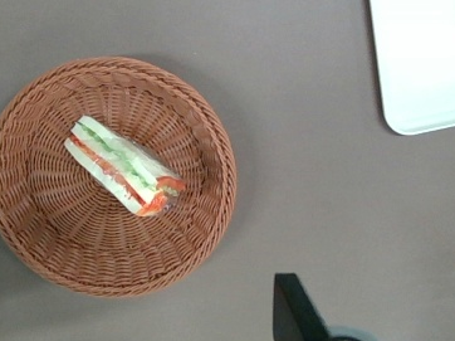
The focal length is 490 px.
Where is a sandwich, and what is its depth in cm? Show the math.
Location: (126, 166)
Endpoints: (104, 188), (137, 145)
Size in the image = sqrt((137 - 104)^2 + (188 - 145)^2) = 54 px
True size ≈ 5.9 cm
Distance = focal length * true size / size in the image = 490 * 5.9 / 54 = 53.5 cm
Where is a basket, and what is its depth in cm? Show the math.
Location: (40, 224)
Endpoints: (109, 58), (109, 296)
Size in the image = 296 - 58 = 238 px
True size ≈ 29.5 cm
Distance = focal length * true size / size in the image = 490 * 29.5 / 238 = 60.7 cm
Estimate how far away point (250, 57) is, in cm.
59.8
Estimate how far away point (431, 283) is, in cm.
66.8
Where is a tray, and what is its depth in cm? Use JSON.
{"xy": [430, 35], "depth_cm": 59.5}
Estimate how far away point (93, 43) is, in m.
0.591
